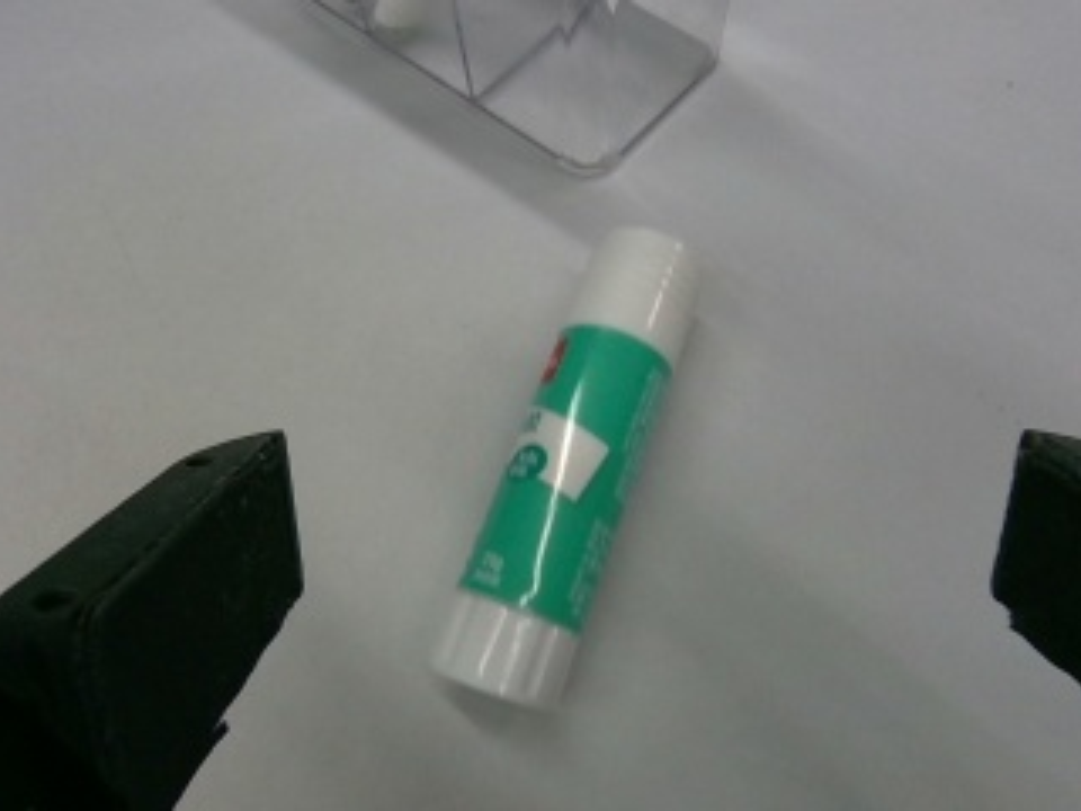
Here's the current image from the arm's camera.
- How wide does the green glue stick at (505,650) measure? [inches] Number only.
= 0.9
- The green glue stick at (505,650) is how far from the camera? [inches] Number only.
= 4.9
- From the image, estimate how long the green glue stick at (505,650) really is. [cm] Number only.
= 9.6
